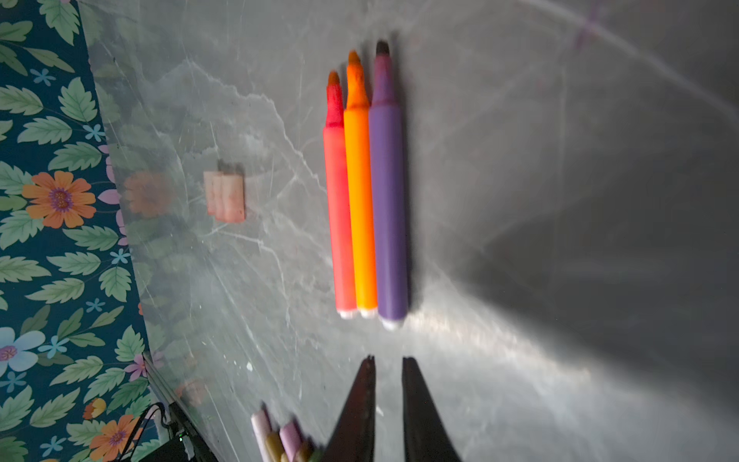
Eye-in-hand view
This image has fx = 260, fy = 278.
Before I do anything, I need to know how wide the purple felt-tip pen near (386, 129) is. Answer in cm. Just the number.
1.4
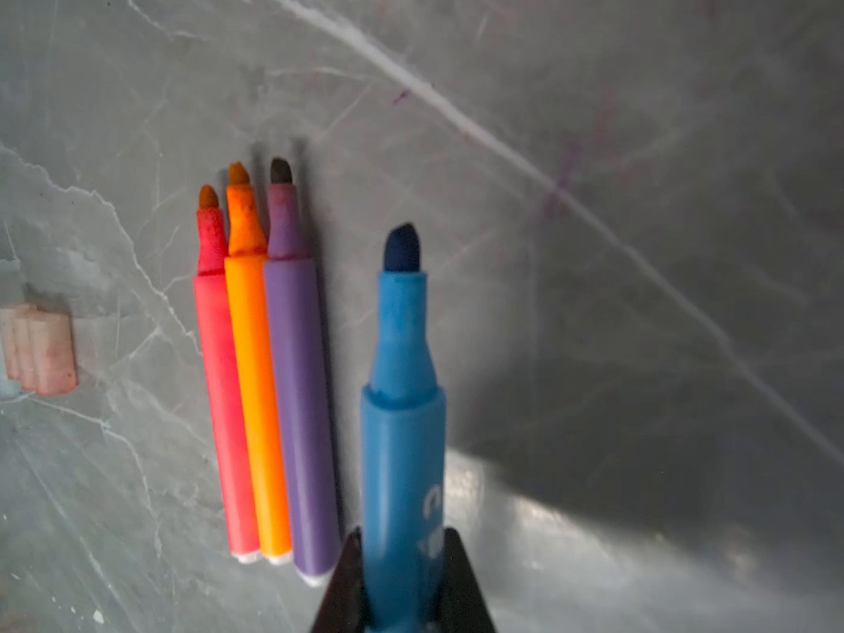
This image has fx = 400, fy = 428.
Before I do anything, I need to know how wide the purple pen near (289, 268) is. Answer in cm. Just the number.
1.5
